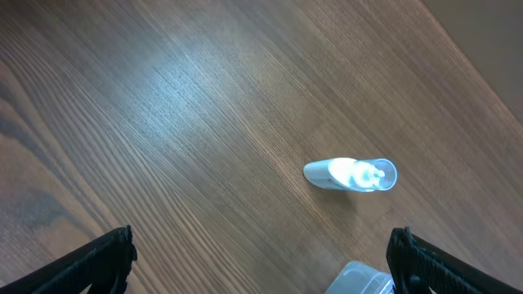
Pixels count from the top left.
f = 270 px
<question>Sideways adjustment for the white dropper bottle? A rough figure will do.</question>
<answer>8 cm right</answer>
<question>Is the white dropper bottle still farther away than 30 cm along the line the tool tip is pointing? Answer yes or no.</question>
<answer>No</answer>
